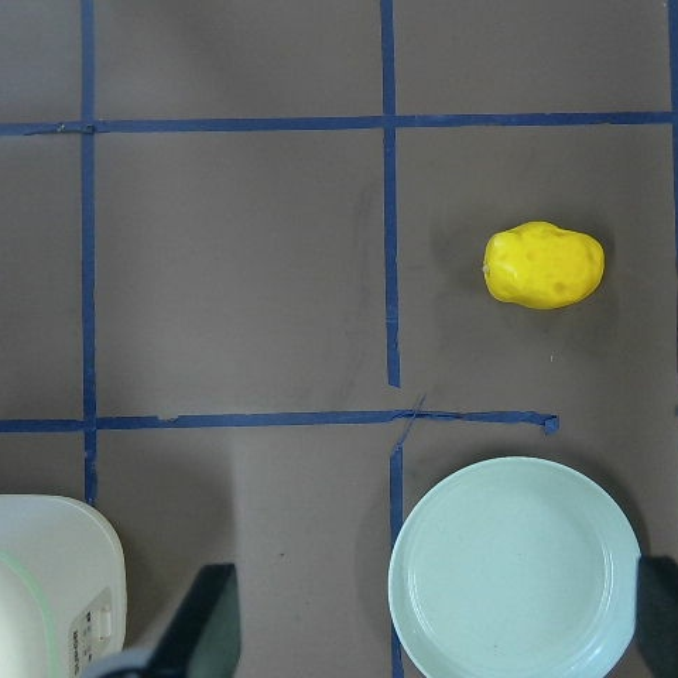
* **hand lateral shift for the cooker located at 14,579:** left: 0.222 metres
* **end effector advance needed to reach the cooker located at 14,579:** 0.201 metres
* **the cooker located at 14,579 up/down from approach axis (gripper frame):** down: 0.097 metres
